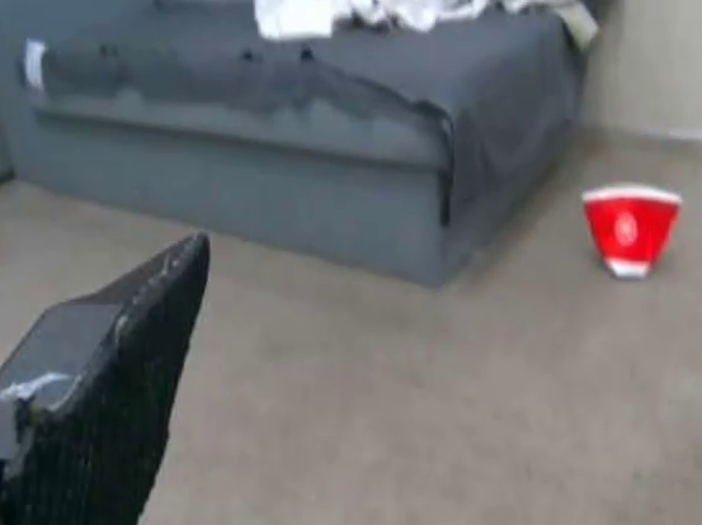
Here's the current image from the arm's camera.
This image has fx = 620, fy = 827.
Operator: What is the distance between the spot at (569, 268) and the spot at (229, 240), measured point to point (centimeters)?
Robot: 66.7 centimeters.
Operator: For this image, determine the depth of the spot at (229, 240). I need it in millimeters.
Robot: 1284 millimeters.
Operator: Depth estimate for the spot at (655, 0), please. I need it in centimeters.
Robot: 140.9 centimeters.
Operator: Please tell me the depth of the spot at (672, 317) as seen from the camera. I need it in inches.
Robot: 36.0 inches.
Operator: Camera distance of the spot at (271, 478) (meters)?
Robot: 0.722 meters.
